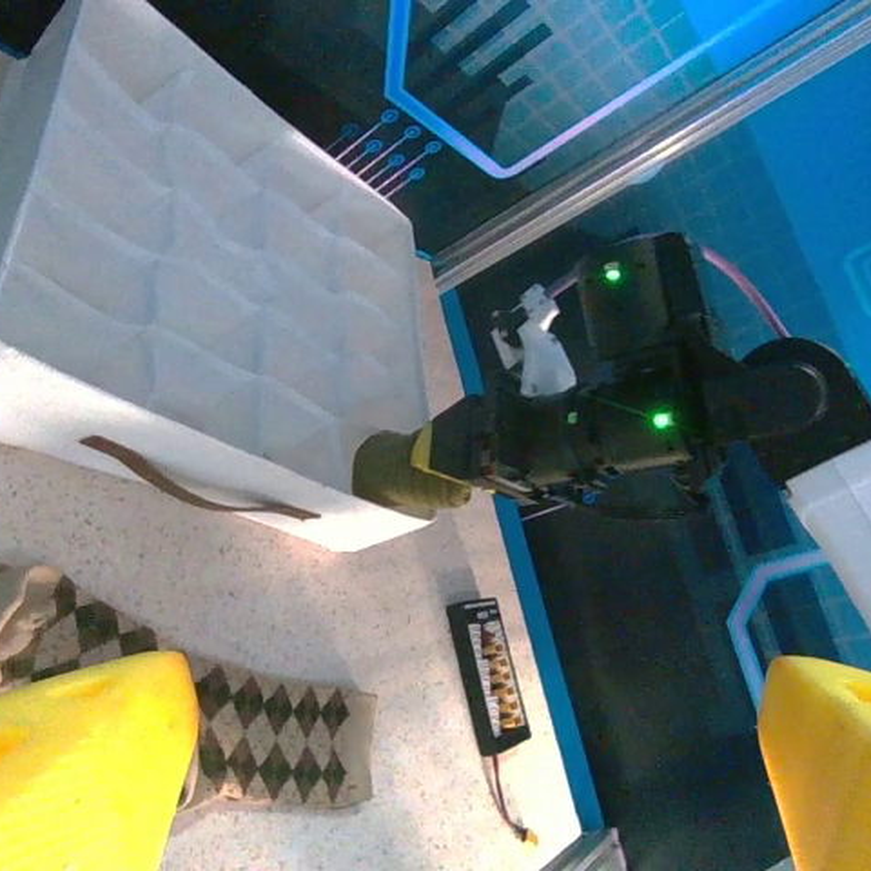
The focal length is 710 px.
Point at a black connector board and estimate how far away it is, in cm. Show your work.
Pixel: (476, 621)
Edge pixels: (469, 600), (506, 748)
Span in pixels = sqrt((506 - 469)^2 + (748 - 600)^2) = 153 px
Real span: about 14.1 cm
Distance from the camera = focal length * real span / span in pixels = 710 * 14.1 / 153 = 65.4 cm
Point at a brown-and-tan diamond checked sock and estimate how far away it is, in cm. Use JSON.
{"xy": [282, 743], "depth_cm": 48.1}
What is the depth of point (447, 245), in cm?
95.5
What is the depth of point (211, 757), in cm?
42.8
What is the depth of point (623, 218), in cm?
86.0
